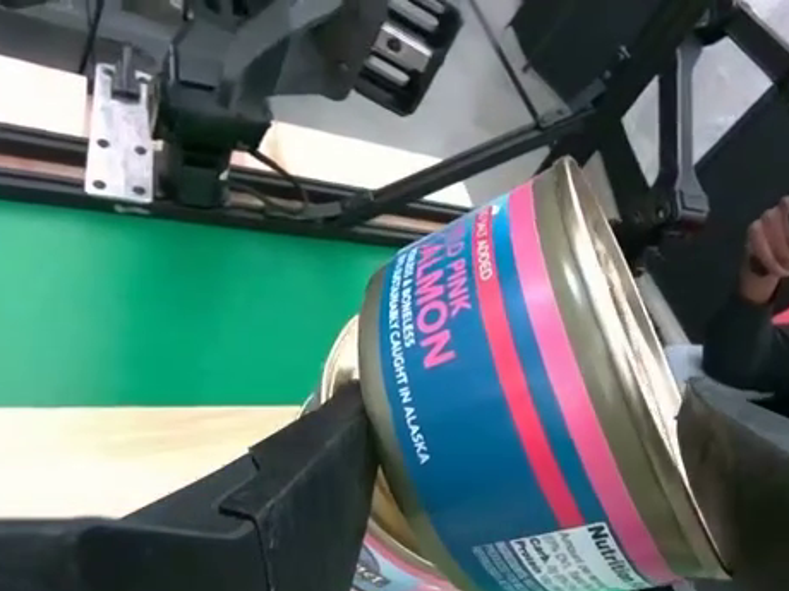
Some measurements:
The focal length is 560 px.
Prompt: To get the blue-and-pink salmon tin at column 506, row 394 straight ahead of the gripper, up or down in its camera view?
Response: up

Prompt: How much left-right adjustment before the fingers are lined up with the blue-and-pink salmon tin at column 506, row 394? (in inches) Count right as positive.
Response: -0.2

